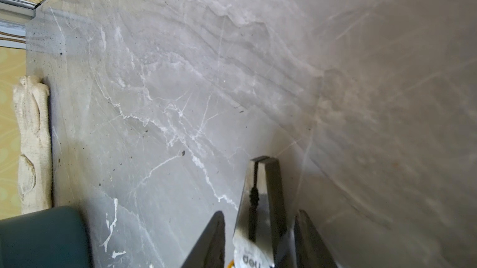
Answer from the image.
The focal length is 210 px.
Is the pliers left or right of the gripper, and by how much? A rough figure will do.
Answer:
0.01 m to the right.
